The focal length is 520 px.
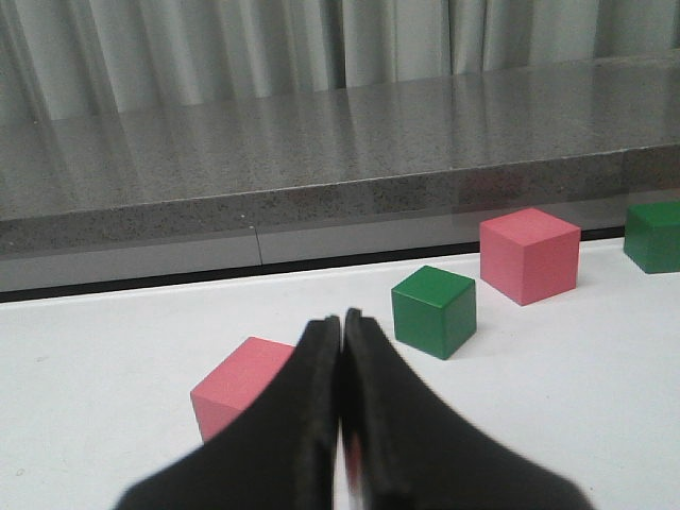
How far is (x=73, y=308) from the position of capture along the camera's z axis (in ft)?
1.786

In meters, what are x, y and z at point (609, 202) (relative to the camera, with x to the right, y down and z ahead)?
(0.274, -0.030, 0.537)

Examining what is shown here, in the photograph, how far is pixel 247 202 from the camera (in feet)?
1.730

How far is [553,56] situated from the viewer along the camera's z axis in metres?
1.117

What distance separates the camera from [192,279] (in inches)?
22.81

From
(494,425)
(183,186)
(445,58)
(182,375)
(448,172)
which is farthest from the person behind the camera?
(445,58)

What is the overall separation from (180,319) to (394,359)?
44.2cm

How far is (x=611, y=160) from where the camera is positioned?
51.2 centimetres

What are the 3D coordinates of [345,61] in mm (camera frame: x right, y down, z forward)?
(10, -355, 1088)

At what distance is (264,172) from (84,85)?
76.8 cm

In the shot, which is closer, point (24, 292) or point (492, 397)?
point (492, 397)

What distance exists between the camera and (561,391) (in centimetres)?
36.3

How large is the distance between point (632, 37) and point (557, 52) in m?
0.165

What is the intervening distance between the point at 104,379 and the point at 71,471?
0.304 feet

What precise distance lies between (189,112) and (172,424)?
787 millimetres

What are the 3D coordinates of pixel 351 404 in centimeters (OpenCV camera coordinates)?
(0.2, 3.4, 10.2)

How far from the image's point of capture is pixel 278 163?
609mm

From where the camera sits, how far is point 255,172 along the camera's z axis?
58.3 centimetres

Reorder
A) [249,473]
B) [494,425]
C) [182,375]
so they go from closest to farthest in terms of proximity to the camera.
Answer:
[249,473] → [494,425] → [182,375]

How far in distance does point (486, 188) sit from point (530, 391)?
0.727 ft

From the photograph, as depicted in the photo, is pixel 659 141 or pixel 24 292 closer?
pixel 659 141

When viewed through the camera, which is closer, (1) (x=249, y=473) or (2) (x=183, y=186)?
(1) (x=249, y=473)

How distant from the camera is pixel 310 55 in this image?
1096mm
